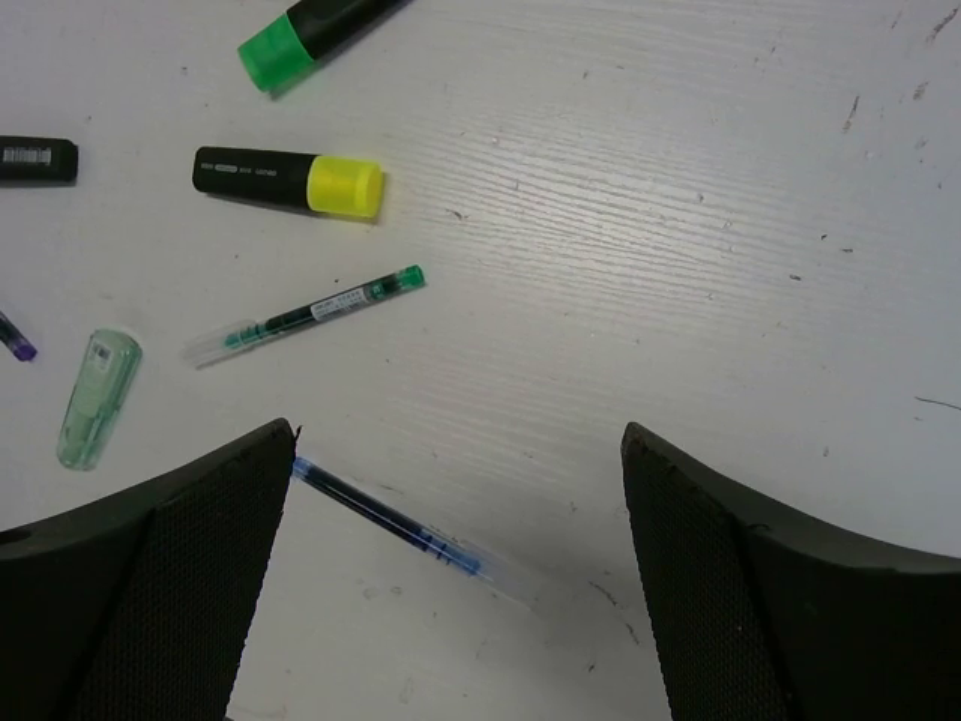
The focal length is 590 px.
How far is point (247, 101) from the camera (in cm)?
30.9
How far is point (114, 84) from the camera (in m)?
0.331
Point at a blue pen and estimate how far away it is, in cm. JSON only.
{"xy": [475, 562], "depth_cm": 28.2}
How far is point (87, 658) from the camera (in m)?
0.072
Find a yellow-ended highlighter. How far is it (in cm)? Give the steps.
Location: (322, 184)
Edge pixels: (284, 207), (291, 153)
Span in the image = √((291 - 284)² + (207 - 153)²) = 54 px
True span ≈ 2.6 cm
Distance = focal length × true span / span in the image = 590 × 2.6 / 54 = 28.4 cm
